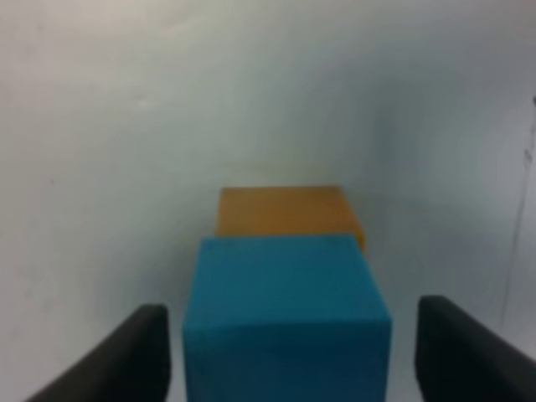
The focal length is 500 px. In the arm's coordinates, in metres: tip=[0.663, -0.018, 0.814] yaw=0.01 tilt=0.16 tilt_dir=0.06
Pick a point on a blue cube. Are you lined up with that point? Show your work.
Blue cube: pixel (287, 322)
Spot straight below the gripper: (285, 333)
Error right in the image ≈ -0.003 m
Error up in the image ≈ 0.011 m
Image right, in the arm's axes = (cos(yaw), sin(yaw)) = (cos(0.01), sin(0.01)) = (1.000, 0.010)
Image up, in the arm's axes = (-sin(yaw), cos(yaw)) = (-0.010, 1.000)
Move = error right × image right + error up × image up = -0.003 × (1.000, 0.010) + 0.011 × (-0.010, 1.000) = (-0.003, 0.011) m
Goal = tip + move = (0.663, -0.018) + (-0.003, 0.011) = (0.660, -0.007) m
Distance to move = √((-0.003)² + 0.011²) = 0.011 m
Lined up (within 0.02 m)? 0.011 < 0.02, so yes
